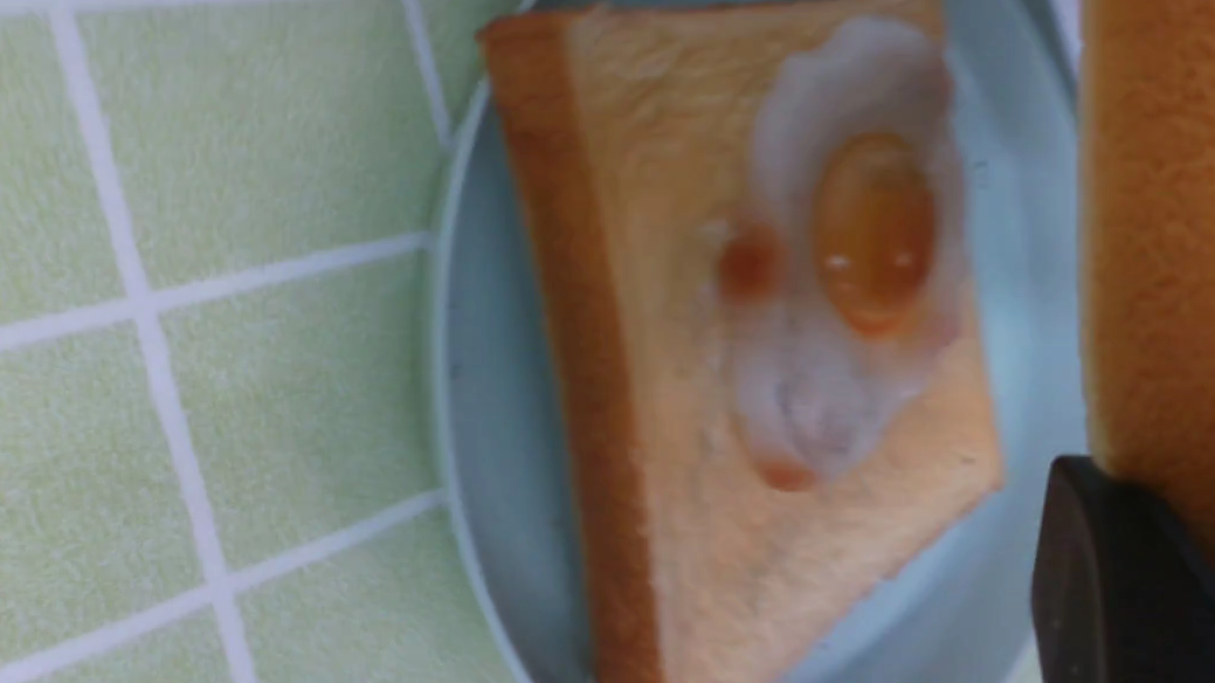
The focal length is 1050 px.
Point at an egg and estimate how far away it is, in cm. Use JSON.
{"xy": [865, 226], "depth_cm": 19.4}
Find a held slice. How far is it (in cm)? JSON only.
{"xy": [1181, 192], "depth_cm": 9.1}
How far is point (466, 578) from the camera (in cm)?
16.4
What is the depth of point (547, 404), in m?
0.169
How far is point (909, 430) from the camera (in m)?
0.209
